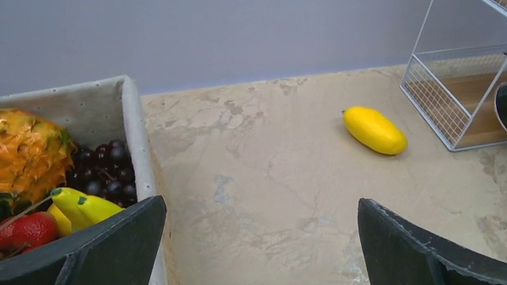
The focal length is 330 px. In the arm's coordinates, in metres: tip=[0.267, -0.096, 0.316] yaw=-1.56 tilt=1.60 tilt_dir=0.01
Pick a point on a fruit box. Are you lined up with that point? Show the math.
Fruit box: pixel (99, 111)
Going straight down, the gripper lands: below the picture
Error right in the picture ≈ -0.214 m
Error up in the picture ≈ 0.248 m
Picture right, in the arm's axes = (cos(yaw), sin(yaw)) = (cos(-1.56), sin(-1.56)) = (0.011, -1.000)
Picture up, in the arm's axes = (-sin(yaw), cos(yaw)) = (1.000, 0.011)
Move = error right × picture right + error up × picture up = -0.214 × (0.011, -1.000) + 0.248 × (1.000, 0.011) = (0.246, 0.217) m
Goal = tip + move = (0.267, -0.096) + (0.246, 0.217) = (0.513, 0.121) m
Distance to move = √(0.246² + 0.217²) = 0.328 m
Lined up (within 0.02 m)? 0.328 ≥ 0.02, so no
